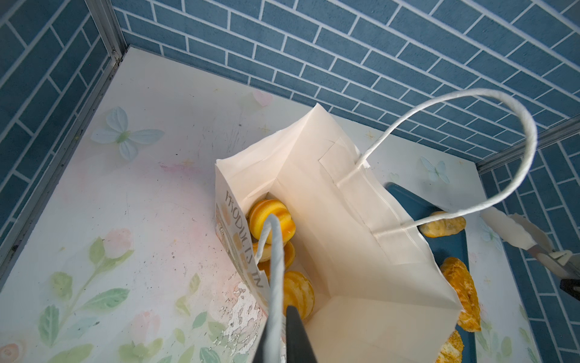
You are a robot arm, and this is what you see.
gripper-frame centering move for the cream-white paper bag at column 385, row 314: 11.0cm to the right, 10.9cm down
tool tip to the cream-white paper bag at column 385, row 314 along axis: 7.7cm
